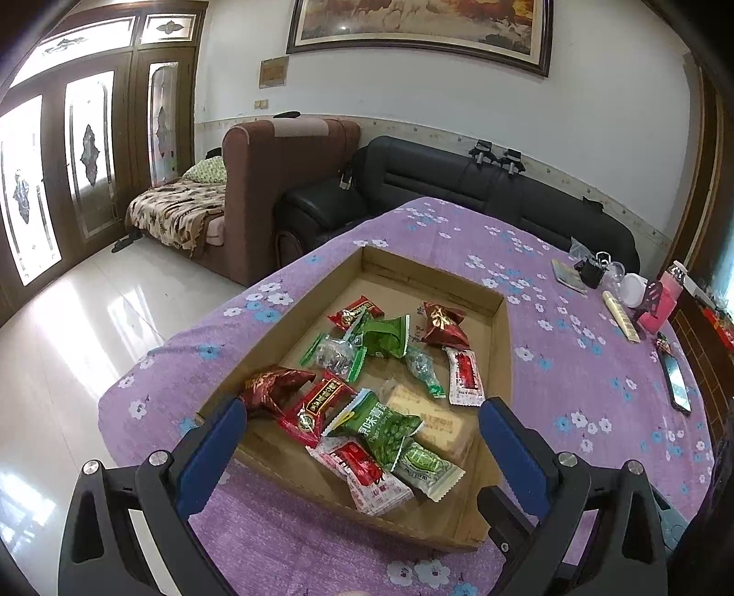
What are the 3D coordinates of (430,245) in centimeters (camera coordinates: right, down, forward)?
(12.1, -12.6, 48.4)

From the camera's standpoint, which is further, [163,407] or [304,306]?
[304,306]

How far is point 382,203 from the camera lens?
4.994ft

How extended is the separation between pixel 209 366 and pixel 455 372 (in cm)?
22.6

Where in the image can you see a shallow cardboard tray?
[501,348]

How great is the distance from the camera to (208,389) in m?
0.207

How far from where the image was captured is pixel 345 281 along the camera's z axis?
13.80 inches

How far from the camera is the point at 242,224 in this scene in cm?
124.0

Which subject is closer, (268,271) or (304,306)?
(304,306)

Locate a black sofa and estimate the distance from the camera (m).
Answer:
(458,179), 1.359 m

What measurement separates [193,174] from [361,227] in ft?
7.761

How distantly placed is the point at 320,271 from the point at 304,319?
10.4 centimetres

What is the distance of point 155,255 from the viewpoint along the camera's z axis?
67.80 inches

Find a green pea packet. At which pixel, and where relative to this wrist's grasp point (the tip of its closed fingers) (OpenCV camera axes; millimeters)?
(383, 426), offset (14, 41, 51)

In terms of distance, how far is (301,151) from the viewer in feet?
4.156

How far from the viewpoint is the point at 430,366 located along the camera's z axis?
0.813 ft

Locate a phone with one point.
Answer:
(677, 380)

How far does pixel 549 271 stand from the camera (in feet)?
1.705

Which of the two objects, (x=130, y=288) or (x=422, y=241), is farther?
(x=130, y=288)

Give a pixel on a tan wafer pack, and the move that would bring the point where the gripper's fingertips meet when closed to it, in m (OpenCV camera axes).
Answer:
(431, 420), offset (0.055, 0.048, 0.080)

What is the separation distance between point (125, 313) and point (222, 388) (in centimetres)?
171.0

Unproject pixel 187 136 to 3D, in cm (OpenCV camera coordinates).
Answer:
(-190.2, -196.1, 216.2)
